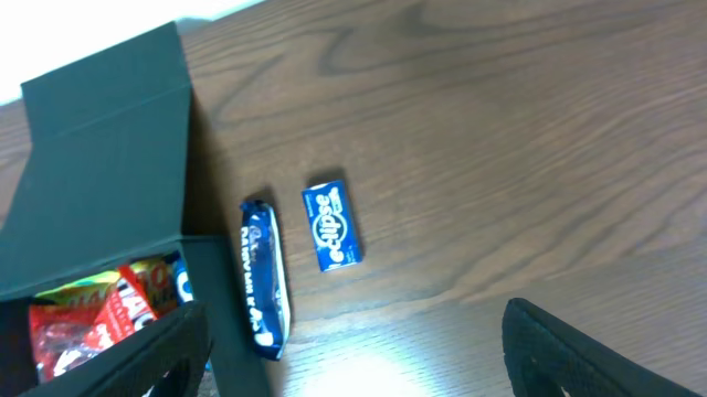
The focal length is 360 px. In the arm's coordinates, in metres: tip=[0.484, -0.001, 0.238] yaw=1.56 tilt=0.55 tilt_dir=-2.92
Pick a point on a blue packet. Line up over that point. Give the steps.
Blue packet: at (333, 226)
Where the gripper would land: (388, 262)
Gap right in the picture ≈ -0.049 m
Gap up in the picture ≈ 0.032 m
Picture right, in the arm's axes = (cos(yaw), sin(yaw)) = (cos(1.56), sin(1.56)) = (0.011, 1.000)
Picture up, in the arm's axes = (-sin(yaw), cos(yaw)) = (-1.000, 0.011)
Move = gap right × picture right + gap up × picture up = -0.049 × (0.011, 1.000) + 0.032 × (-1.000, 0.011) = (-0.033, -0.049) m
Goal = tip + move = (0.484, -0.001) + (-0.033, -0.049) = (0.451, -0.050) m
Length of the move = √((-0.033)² + (-0.049)²) = 0.059 m
Already lined up (within 0.02 m)? 0.059 ≥ 0.02, so no
